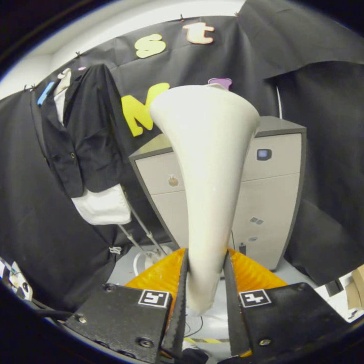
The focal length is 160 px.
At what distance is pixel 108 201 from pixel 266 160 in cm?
50.6

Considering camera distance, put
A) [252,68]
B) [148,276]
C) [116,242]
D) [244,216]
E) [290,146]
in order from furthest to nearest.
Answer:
1. [116,242]
2. [252,68]
3. [244,216]
4. [290,146]
5. [148,276]

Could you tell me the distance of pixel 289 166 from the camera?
0.810ft

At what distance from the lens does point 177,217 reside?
0.327 metres

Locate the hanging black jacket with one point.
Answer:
(83, 131)

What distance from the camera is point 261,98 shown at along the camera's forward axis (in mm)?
552

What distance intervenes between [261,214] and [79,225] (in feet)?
2.885

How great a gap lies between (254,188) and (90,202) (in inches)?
22.02

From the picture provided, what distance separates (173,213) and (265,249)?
10.44 inches

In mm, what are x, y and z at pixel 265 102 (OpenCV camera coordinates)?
(348, -403, 558)

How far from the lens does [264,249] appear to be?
34.8 centimetres

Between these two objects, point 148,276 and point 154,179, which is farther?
point 154,179

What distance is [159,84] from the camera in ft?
1.846

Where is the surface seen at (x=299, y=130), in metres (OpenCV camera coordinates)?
(0.201, -0.107, 0.218)

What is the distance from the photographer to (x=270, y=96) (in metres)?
0.540

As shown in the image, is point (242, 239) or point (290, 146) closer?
point (290, 146)

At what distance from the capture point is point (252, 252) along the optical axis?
353mm

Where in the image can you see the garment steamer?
[206, 167]

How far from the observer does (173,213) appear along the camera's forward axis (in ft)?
1.064
